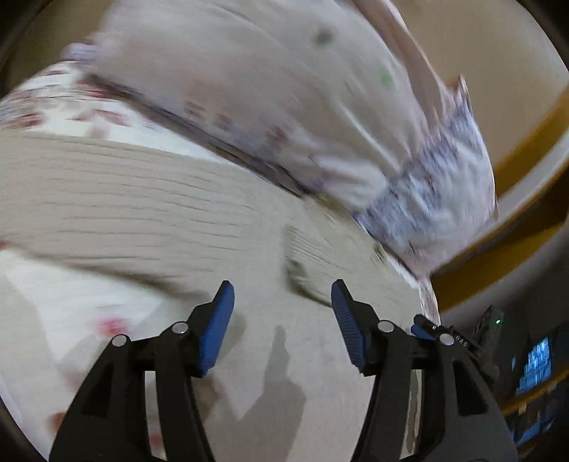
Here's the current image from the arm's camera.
> I want the depth gap: how far behind point [166, 347] is the patterned pillows at [285, 107] in cm? Format: JSON
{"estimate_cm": 15.0}
> Is point [147, 275] further back in the scene than point [194, 231]? Format: JSON
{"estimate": false}
> Point [421, 296] is less than 74 cm from camera, true? Format: JSON
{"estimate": true}
> What's the depth to point [322, 103] in cm? Format: JSON
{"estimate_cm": 21.3}
> How far from the camera would you say point [200, 192] is in cm? Format: JSON
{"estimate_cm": 20.6}
> What's the distance from my viewpoint to point [337, 62] in cm? Format: JSON
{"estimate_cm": 17.9}
